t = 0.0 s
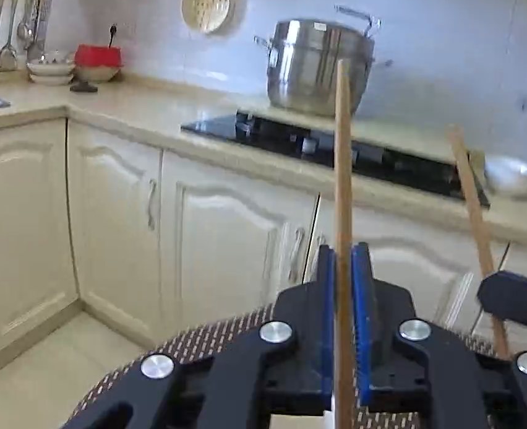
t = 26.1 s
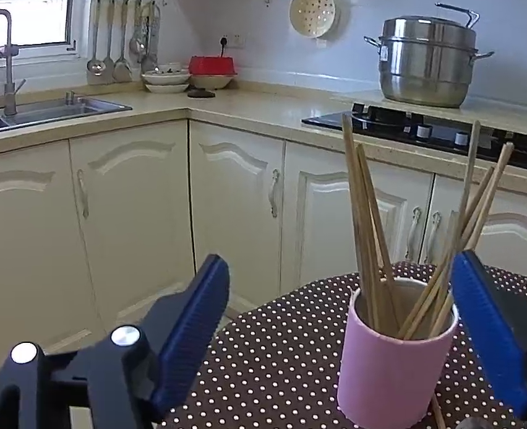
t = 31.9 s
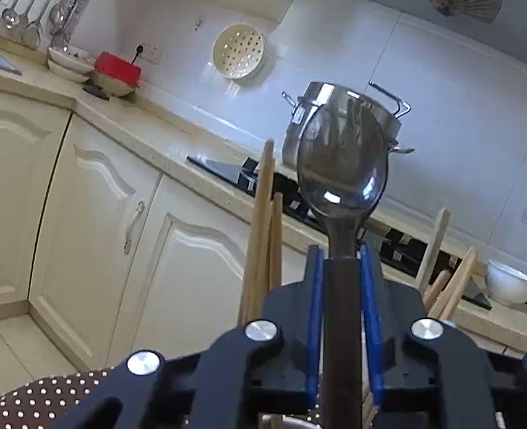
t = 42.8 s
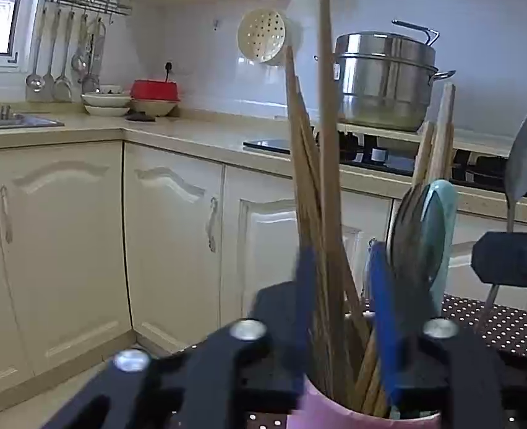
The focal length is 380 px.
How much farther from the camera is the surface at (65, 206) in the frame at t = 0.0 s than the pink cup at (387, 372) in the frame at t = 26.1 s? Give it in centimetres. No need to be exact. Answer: 90 cm.
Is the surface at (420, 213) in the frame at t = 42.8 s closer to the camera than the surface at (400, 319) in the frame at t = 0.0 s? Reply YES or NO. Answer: NO.
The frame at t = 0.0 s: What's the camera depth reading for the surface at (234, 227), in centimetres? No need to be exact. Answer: Roughly 87 cm.
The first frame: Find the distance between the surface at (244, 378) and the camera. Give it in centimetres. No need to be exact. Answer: Roughly 7 cm.
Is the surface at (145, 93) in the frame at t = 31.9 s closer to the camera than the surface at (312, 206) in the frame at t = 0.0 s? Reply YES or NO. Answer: NO.
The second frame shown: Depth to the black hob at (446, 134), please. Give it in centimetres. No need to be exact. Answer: Roughly 83 cm.
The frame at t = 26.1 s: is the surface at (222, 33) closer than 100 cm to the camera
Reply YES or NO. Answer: NO.
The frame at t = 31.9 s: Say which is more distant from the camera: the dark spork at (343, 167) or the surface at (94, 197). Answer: The surface at (94, 197).
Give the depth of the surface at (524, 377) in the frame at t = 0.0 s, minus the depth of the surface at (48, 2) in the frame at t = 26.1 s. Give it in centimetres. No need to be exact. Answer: -112 cm.
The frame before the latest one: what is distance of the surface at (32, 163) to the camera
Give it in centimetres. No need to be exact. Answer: Roughly 91 cm.
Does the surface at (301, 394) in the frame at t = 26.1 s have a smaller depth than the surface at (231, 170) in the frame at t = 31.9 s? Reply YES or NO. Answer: YES.
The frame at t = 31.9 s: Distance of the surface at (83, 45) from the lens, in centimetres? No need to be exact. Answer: Roughly 136 cm.
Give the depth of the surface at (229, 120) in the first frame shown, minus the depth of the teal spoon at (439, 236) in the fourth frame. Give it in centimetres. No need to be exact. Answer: 92 cm.
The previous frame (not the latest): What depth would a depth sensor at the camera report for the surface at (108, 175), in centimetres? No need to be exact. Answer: Roughly 90 cm.
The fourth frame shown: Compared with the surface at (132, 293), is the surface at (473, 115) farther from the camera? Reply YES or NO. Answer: NO.
